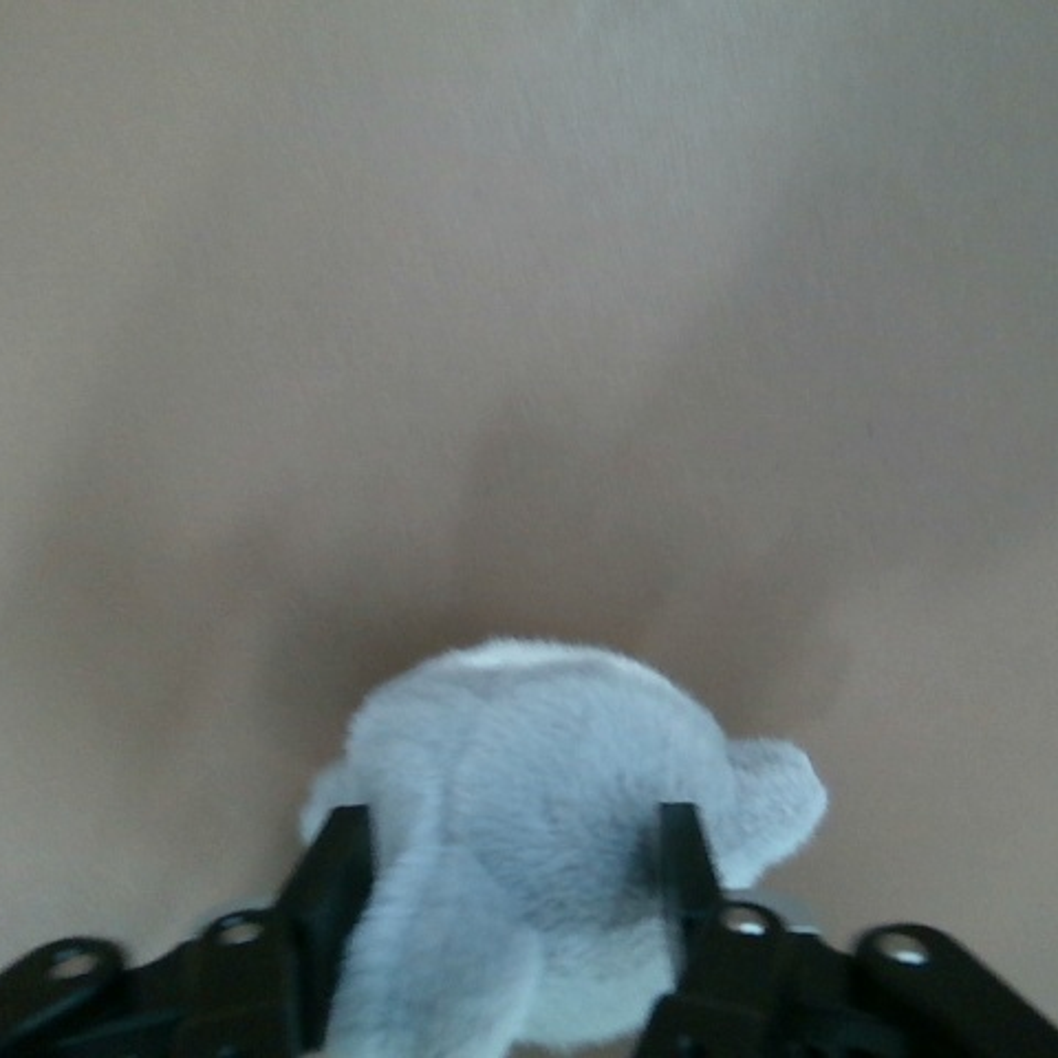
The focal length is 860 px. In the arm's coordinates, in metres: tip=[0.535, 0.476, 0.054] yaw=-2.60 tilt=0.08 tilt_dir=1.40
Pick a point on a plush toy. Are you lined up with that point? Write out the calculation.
Plush toy: pixel (521, 792)
Where the gripper would land: (513, 842)
Offset right in the image ≈ 0.003 m
Offset up in the image ≈ 0.015 m
Image right, in the arm's axes = (cos(yaw), sin(yaw)) = (cos(-2.60), sin(-2.60)) = (-0.857, -0.516)
Image up, in the arm's axes = (-sin(yaw), cos(yaw)) = (0.516, -0.857)
Move = offset right * image right + offset up * image up = 0.003 * (-0.857, -0.516) + 0.015 * (0.516, -0.857) = (0.005, -0.014) m
New position = tip + move = (0.535, 0.476) + (0.005, -0.014) = (0.540, 0.462) m
Length of the move = sqrt(0.005^2 + (-0.014)^2) = 0.015 m
Lined up (within 0.02 m)? 0.015 < 0.02, so yes
